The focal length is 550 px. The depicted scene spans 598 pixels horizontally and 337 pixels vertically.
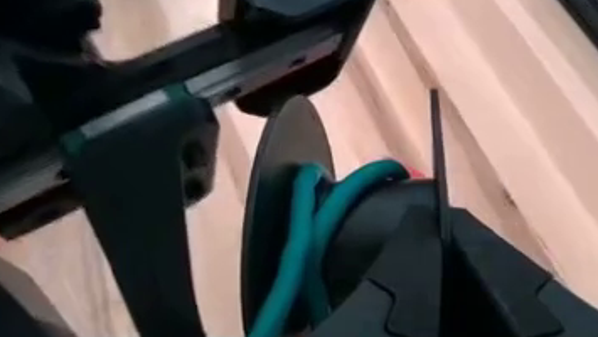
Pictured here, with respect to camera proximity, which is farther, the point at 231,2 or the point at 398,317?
the point at 231,2

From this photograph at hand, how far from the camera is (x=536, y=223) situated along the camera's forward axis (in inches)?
14.01

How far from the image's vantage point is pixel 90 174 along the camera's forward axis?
10.6 cm

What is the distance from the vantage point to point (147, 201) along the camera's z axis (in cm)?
11.1

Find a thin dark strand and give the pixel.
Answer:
(435, 159)

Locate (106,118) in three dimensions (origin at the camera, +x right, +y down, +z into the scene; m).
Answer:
(-0.038, -0.010, 0.116)

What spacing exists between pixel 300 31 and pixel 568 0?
0.399 metres

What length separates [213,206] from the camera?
385 mm

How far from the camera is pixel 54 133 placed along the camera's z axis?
0.122 m

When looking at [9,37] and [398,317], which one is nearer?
[398,317]

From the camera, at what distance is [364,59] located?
43.4 centimetres

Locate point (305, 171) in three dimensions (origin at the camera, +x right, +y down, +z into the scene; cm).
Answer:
(0.2, 0.0, 12.8)

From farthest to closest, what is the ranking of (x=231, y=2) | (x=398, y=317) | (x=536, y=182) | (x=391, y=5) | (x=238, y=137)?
1. (x=391, y=5)
2. (x=238, y=137)
3. (x=536, y=182)
4. (x=231, y=2)
5. (x=398, y=317)

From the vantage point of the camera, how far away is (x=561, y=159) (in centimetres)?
37.7

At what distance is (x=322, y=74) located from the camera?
0.557 ft

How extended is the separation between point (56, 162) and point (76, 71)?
0.067ft

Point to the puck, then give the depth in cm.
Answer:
[282,208], 12.2 cm

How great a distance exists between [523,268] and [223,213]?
1.047ft

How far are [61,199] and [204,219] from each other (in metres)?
0.241
